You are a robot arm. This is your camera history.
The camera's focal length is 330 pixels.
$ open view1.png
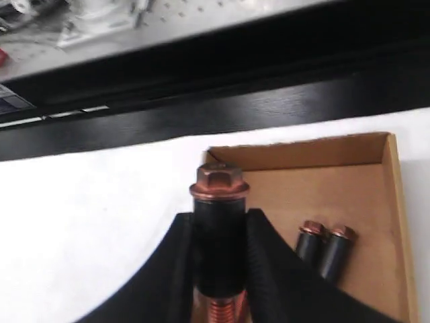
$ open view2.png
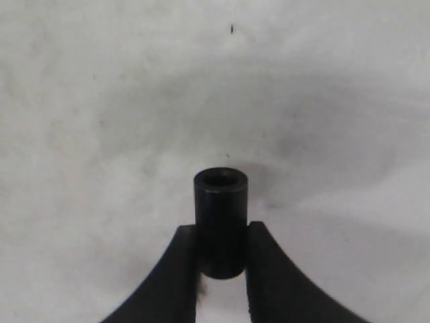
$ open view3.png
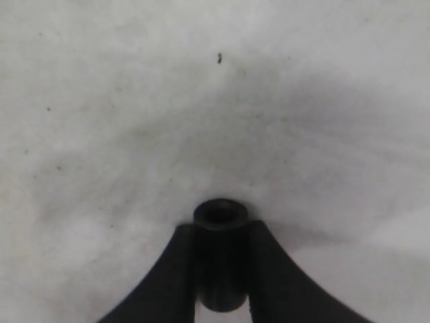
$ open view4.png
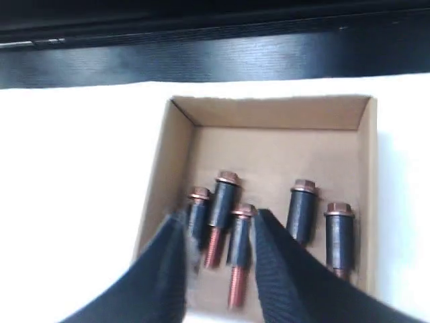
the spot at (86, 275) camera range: 235mm.
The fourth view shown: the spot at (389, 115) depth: 216mm.
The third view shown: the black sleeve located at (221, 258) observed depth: 102mm.
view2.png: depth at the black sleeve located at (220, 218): 103mm.
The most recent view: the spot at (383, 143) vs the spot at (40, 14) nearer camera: The spot at (383, 143).
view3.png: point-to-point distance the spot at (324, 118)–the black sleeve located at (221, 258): 56mm.
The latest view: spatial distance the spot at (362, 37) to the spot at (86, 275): 261mm.
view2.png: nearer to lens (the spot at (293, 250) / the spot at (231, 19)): The spot at (231, 19).
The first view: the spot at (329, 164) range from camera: 282mm.
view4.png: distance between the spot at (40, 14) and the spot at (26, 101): 95mm.
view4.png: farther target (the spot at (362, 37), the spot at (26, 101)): The spot at (26, 101).
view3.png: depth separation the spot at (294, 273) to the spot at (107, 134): 21mm.
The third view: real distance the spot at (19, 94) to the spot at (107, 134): 26mm.
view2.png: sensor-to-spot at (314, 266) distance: 166mm.
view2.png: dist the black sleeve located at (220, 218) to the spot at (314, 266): 86mm.
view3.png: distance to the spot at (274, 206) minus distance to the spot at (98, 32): 30mm.
